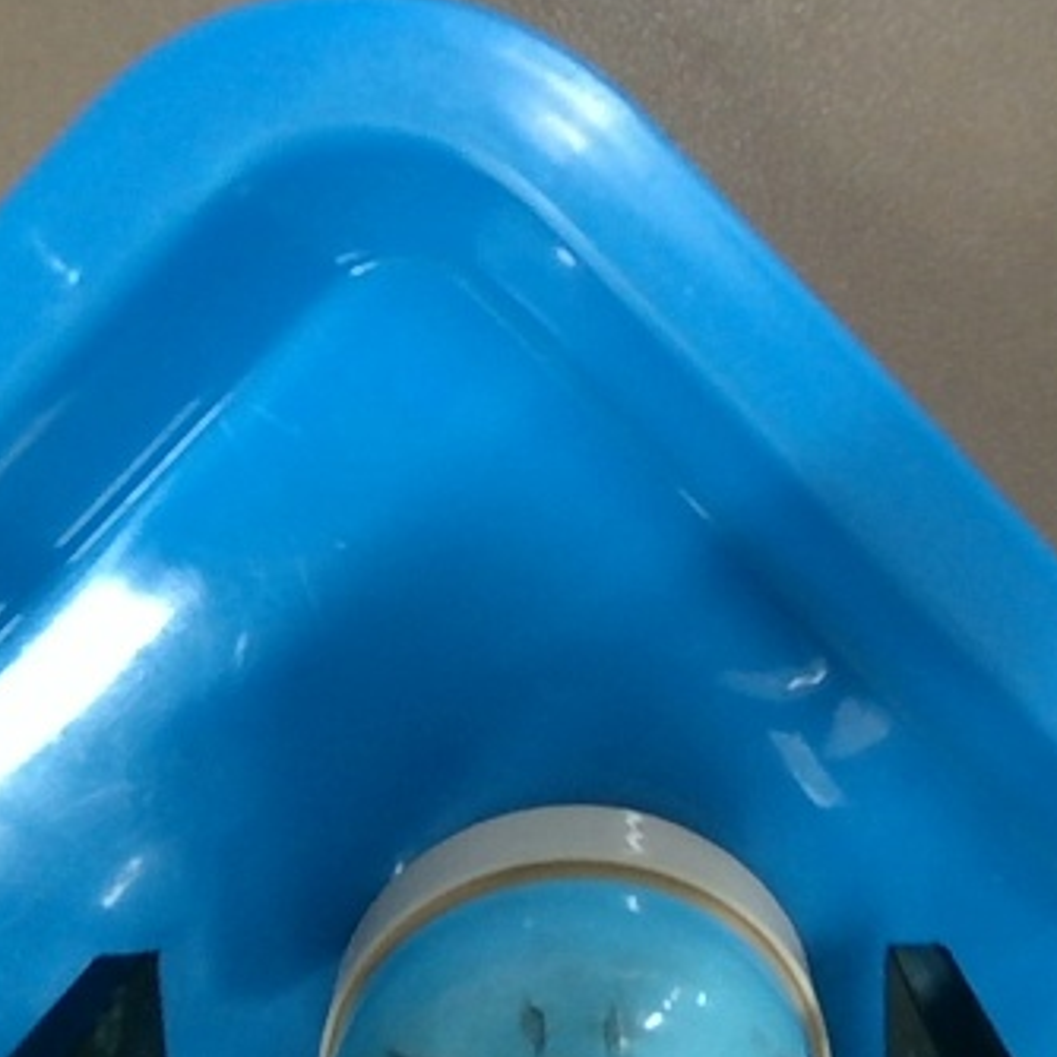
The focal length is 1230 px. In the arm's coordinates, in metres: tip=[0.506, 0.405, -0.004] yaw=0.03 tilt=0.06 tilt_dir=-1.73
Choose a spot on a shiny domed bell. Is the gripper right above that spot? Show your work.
Shiny domed bell: pixel (574, 1052)
Where the gripper would land: (524, 969)
Gap right in the image ≈ 0.007 m
Gap up in the image ≈ 0.012 m, ignoring height (the point only appears below the landing spot because of the viewpoint)
Image right, in the arm's axes = (cos(yaw), sin(yaw)) = (cos(0.03), sin(0.03)) = (1.000, 0.030)
Image up, in the arm's axes = (-sin(yaw), cos(yaw)) = (-0.030, 1.000)
Move = gap right × image right + gap up × image up = 0.007 × (1.000, 0.030) + 0.012 × (-0.030, 1.000) = (0.007, 0.012) m
Goal = tip + move = (0.506, 0.405) + (0.007, 0.012) = (0.513, 0.417) m
Length of the move = √(0.007² + 0.012²) = 0.014 m
Lined up (within 0.02 m)? 0.014 < 0.02, so yes
